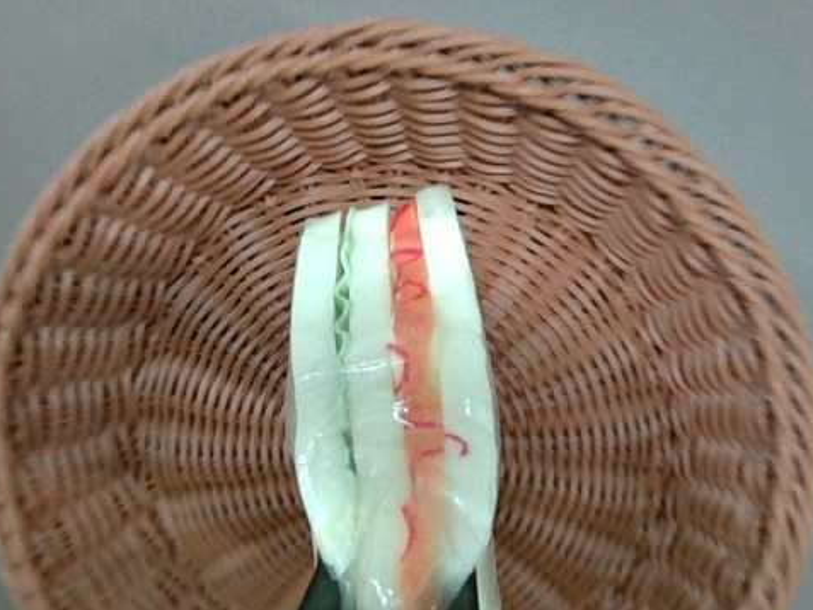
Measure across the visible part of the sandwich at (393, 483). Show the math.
Actual size ≈ 4.6 cm
Edges: (299, 490), (496, 477)
Size in the image = sqrt((496 - 299)^2 + (490 - 477)^2) = 197 px
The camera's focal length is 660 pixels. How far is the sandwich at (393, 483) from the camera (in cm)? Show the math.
Depth = focal length * actual size / size in the image = 660 * 4.6 / 197 = 15.4 cm
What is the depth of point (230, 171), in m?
0.235
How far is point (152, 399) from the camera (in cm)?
27.0
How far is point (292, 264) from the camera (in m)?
0.258
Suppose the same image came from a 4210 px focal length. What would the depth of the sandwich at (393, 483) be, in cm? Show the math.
Depth = focal length * actual size / size in the image = 4210 * 4.6 / 197 = 98.3 cm
